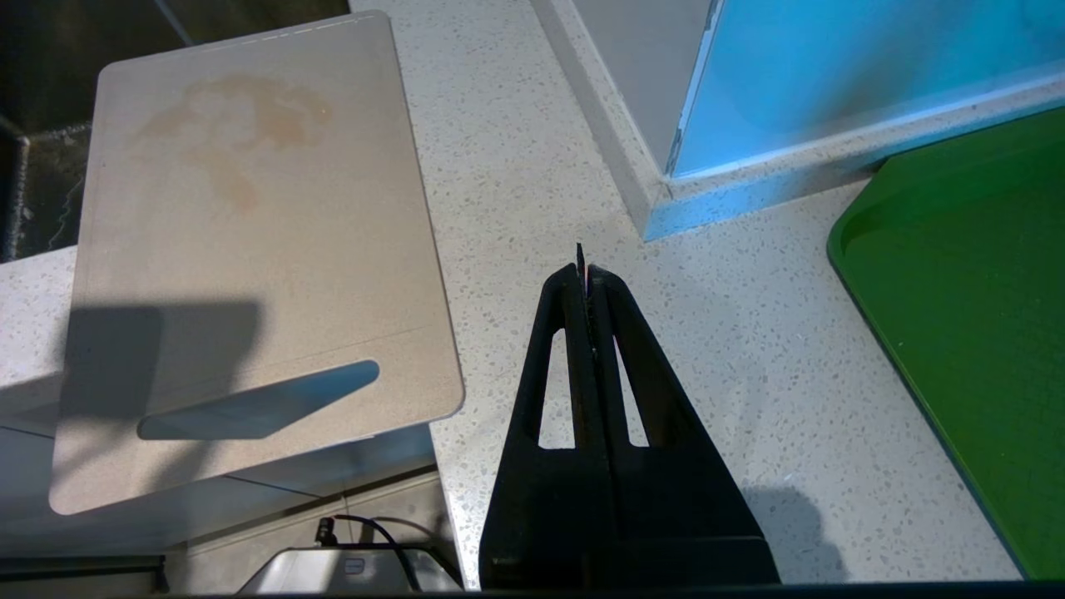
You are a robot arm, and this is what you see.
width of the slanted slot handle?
Around 3.2 cm.
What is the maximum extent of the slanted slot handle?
Around 13.4 cm.
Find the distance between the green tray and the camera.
Around 34.6 cm.
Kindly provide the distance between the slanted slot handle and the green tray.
Around 47.0 cm.
